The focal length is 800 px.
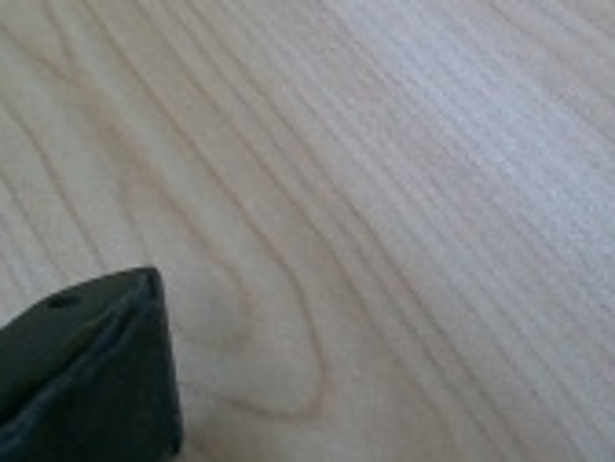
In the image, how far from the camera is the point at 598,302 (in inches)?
3.82

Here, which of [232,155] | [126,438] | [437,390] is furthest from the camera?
[232,155]

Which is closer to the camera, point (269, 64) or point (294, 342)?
point (294, 342)

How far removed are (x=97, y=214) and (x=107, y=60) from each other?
27 mm

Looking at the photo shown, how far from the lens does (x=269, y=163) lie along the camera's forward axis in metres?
0.12

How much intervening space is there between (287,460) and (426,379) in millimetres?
19

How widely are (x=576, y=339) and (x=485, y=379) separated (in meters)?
0.01

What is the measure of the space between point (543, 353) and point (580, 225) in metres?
0.02

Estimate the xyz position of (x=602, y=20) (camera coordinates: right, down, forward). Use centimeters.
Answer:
(4.5, -3.3, 11.7)

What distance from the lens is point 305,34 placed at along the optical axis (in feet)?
0.41

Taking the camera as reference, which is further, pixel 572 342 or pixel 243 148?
pixel 243 148

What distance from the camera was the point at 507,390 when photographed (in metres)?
0.09

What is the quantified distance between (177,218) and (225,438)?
0.104ft

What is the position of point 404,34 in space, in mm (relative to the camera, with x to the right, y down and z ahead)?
(15, -30, 123)

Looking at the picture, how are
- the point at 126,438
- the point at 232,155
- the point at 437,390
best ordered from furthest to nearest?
the point at 232,155, the point at 437,390, the point at 126,438

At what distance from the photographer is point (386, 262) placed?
0.11 m

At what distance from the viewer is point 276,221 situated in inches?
4.40

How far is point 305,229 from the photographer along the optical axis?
0.11 metres

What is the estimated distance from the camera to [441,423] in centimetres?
9.4

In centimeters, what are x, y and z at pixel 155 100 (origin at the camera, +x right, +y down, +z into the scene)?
(-2.1, -1.9, 12.5)

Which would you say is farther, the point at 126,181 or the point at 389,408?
the point at 126,181

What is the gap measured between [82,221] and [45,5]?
0.04m

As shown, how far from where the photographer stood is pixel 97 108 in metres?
0.13
